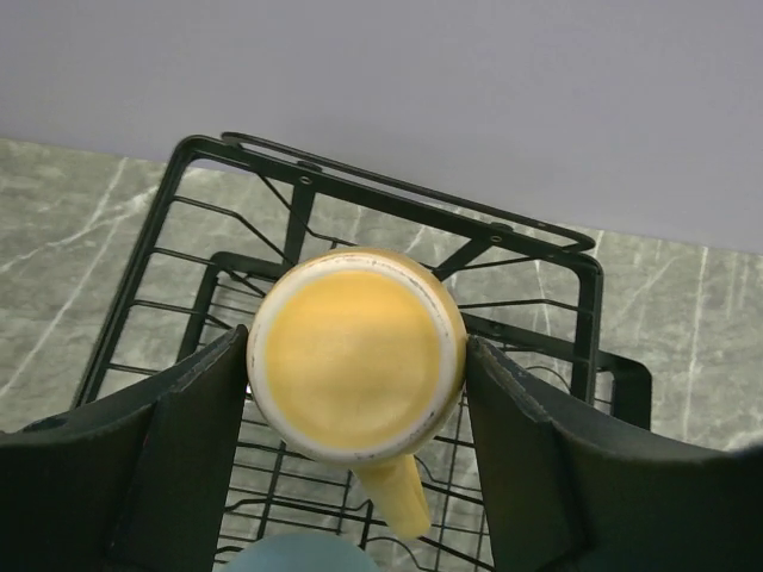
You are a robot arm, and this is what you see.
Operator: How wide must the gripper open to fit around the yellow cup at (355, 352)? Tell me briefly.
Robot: Width-wise, the yellow cup at (355, 352) comes in at 5.8 centimeters.
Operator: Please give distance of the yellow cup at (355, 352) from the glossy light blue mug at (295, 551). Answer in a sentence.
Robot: In the real scene, the yellow cup at (355, 352) and the glossy light blue mug at (295, 551) are separated by 11.2 centimeters, point to point.
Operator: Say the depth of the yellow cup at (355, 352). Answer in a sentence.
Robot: The distance between the lens and the yellow cup at (355, 352) is 12.7 centimeters.
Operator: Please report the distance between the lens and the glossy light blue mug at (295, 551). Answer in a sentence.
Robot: The glossy light blue mug at (295, 551) is at a depth of 18.9 centimeters.
